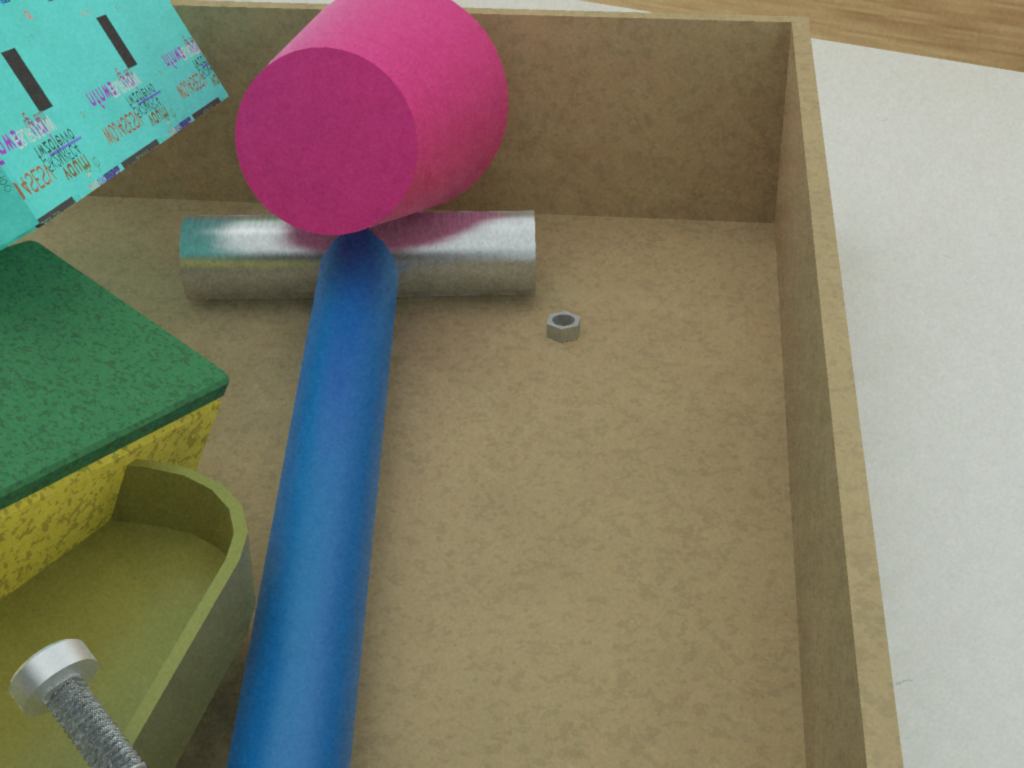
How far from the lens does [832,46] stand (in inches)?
27.70

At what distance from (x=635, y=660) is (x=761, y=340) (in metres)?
0.15

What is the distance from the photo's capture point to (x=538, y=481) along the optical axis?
429 mm

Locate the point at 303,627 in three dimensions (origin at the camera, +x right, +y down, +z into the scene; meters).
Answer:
(-0.044, 0.052, 0.342)

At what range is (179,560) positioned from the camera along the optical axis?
36.4 centimetres

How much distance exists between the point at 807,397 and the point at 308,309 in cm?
18.5

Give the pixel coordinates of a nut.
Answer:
[563,327]

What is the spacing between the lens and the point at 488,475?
0.43 m

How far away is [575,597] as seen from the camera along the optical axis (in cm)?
38.8

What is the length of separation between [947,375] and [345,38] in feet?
0.66

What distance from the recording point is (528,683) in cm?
36.3

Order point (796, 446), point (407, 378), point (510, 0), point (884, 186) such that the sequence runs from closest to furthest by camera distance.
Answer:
point (796, 446) → point (407, 378) → point (884, 186) → point (510, 0)

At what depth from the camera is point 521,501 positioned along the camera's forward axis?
42.1cm

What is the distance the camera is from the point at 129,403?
36.7 cm

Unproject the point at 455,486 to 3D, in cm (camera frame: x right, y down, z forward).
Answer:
(-1.5, 2.7, 42.7)

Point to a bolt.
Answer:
[72,702]

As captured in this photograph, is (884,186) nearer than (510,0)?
Yes

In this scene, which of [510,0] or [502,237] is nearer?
[502,237]

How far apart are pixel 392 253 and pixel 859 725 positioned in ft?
0.90
